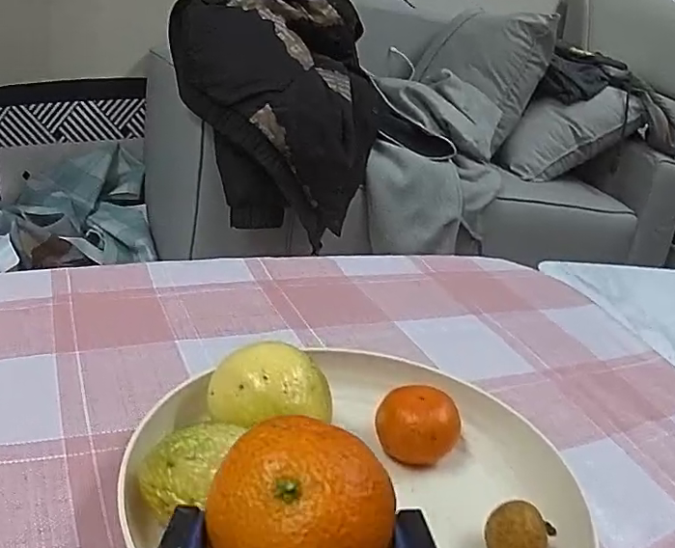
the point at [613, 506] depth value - 0.271 m
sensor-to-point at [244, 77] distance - 0.892 m
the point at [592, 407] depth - 0.355 m
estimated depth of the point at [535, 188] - 1.372 m
